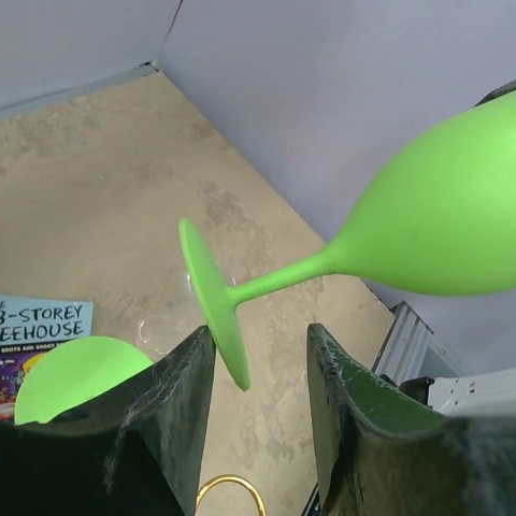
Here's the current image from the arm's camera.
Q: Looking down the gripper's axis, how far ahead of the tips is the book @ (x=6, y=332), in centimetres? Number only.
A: 17.6
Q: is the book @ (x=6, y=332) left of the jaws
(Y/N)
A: Y.
